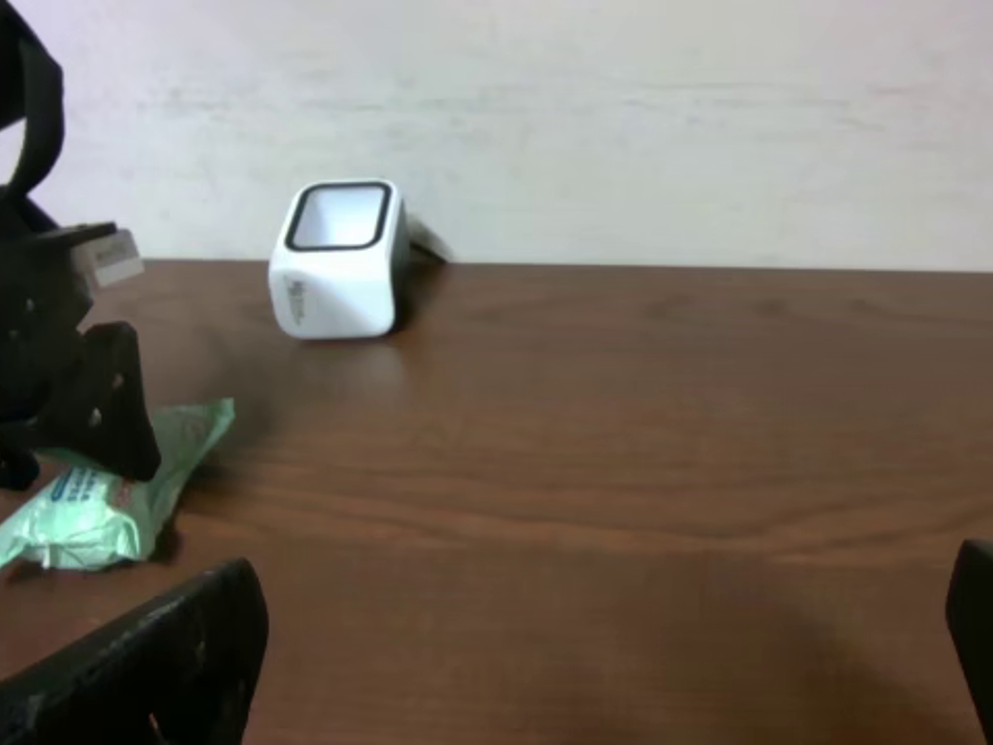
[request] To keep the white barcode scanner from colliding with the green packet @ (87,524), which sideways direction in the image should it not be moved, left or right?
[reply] Left.
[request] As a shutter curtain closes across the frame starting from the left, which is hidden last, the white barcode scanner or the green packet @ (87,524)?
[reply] The white barcode scanner.
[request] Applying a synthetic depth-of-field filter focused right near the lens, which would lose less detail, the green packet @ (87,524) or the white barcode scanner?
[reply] The green packet.
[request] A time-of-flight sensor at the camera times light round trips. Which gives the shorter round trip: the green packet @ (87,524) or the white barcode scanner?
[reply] The green packet.
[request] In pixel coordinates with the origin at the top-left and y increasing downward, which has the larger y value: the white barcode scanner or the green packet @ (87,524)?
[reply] The green packet.
